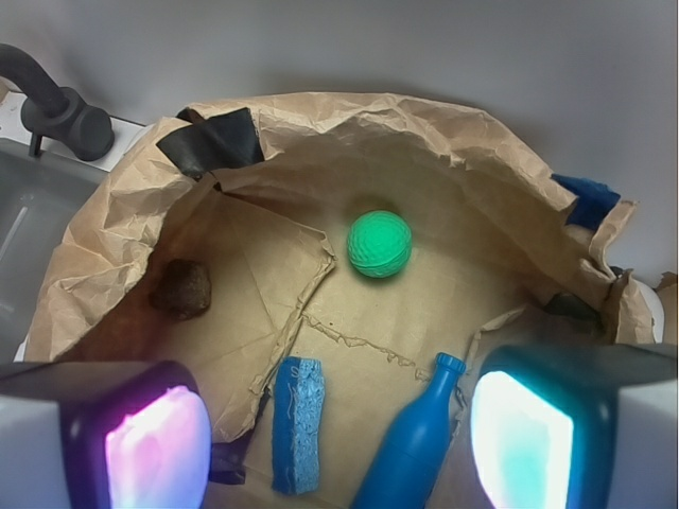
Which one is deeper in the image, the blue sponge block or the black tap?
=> black tap
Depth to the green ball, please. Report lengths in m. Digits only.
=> 0.201
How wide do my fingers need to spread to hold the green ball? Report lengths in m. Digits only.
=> 0.037
